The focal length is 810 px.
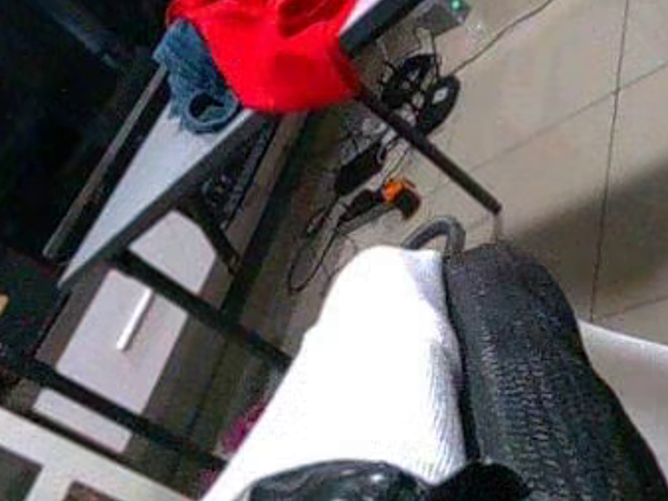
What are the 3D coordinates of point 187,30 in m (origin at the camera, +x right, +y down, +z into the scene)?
(-0.152, -0.226, 0.820)

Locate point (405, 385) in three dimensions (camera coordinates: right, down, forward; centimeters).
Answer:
(0.7, 1.2, 7.4)

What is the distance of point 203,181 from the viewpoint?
2.846 feet

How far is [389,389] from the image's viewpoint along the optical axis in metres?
0.074

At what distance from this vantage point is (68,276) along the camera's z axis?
1113 millimetres

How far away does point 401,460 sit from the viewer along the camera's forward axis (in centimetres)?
6.9

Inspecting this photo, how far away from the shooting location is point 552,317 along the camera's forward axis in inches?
3.01

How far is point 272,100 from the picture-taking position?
73.0cm

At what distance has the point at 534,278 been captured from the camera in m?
0.090

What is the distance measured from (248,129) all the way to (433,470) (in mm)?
733

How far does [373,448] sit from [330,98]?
0.658 metres

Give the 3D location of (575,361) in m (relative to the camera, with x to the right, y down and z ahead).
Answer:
(0.021, 0.010, 0.070)

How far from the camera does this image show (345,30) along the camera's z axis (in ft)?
2.199

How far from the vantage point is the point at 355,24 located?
661 millimetres
